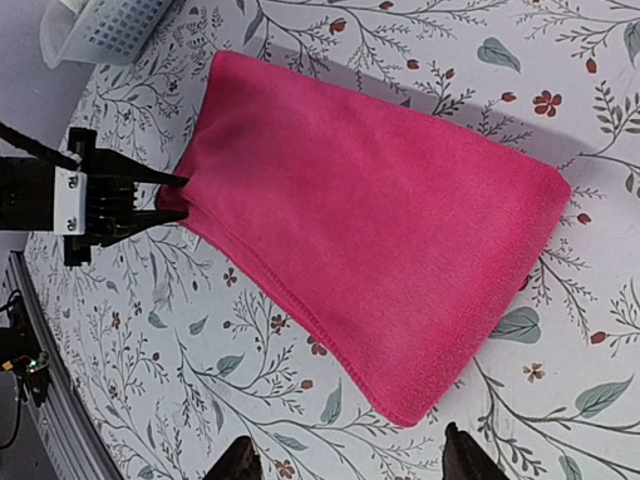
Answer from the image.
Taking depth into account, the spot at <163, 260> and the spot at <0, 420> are 0.671 m apart.
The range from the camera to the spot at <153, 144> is 0.413 m.
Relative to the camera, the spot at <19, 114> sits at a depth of 0.570 m.
